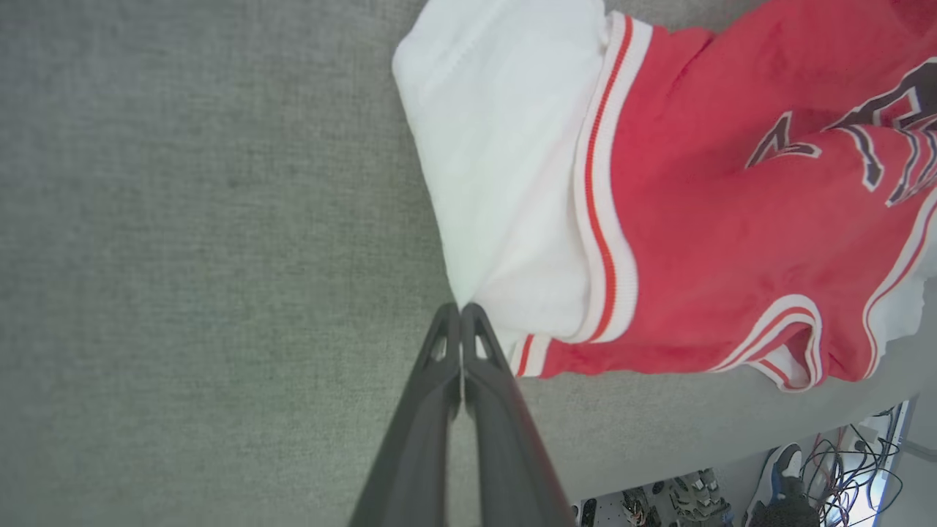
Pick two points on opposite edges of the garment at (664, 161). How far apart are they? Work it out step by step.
Real size ≈ 14.0 cm
Opposite edges: (664, 28), (664, 372)
Size in pixels = 372 − 28 = 344 px
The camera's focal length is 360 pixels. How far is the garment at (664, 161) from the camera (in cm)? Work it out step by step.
Depth = focal length × real size / size in pixels = 360 × 14.0 / 344 = 14.7 cm
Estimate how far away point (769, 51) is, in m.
0.144
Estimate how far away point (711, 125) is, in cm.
14.6
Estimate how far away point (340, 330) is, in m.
0.125
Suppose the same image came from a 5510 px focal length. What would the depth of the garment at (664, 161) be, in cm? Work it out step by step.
Depth = focal length × real size / size in pixels = 5510 × 14.0 / 344 = 224.2 cm
